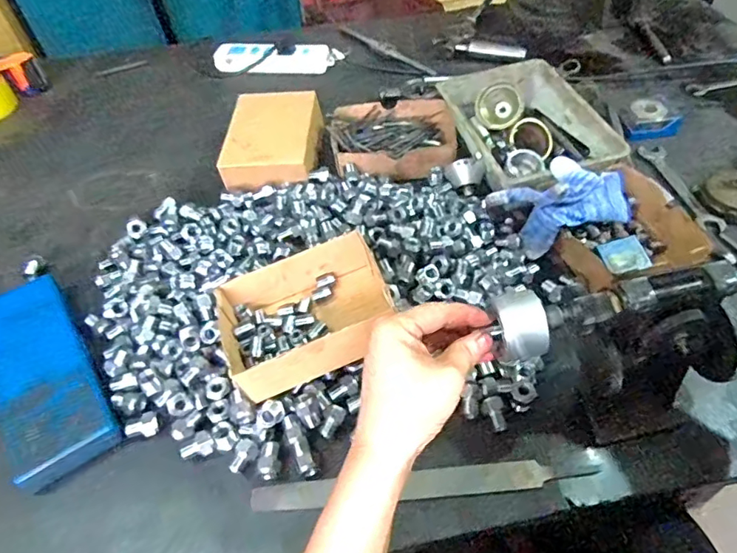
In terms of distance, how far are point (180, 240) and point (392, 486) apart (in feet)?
1.531

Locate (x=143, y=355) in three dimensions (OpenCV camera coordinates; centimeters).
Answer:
(-23.2, 8.1, 54.6)

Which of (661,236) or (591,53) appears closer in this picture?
(661,236)

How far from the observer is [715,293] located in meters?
0.365

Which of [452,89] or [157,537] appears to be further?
[452,89]

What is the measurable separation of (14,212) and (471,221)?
0.692 m

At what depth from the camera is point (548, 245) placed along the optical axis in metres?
0.594

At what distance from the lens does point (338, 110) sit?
77.5 centimetres

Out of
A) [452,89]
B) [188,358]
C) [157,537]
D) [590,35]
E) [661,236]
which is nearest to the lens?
[157,537]

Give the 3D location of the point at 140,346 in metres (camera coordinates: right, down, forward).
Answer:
(-0.237, 0.073, 0.550)

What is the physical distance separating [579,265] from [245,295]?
0.369 meters

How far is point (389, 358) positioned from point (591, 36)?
914 mm

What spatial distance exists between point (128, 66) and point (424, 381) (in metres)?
0.998

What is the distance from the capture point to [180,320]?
56.1cm

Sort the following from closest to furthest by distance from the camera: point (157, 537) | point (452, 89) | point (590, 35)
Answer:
point (157, 537) < point (452, 89) < point (590, 35)

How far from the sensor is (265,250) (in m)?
0.626

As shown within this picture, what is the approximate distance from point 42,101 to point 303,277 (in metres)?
0.744

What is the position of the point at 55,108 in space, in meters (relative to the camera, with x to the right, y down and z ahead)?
(-0.569, -0.306, 0.968)

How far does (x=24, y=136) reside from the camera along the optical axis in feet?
3.061

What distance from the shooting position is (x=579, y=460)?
18.44 inches

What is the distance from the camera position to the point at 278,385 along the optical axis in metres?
0.487

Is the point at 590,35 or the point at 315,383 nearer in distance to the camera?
the point at 315,383

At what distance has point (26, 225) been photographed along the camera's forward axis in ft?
2.579
